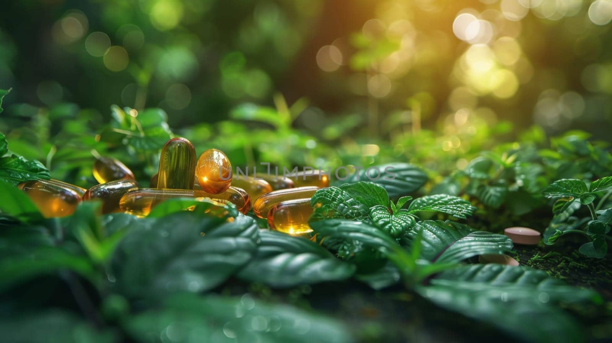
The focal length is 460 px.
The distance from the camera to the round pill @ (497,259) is 9.1 cm.
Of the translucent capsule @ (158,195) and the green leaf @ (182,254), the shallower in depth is the green leaf.
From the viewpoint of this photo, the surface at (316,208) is 9.1 cm away.
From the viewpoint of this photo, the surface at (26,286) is 6.8 cm away.
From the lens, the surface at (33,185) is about 9.7 cm away.
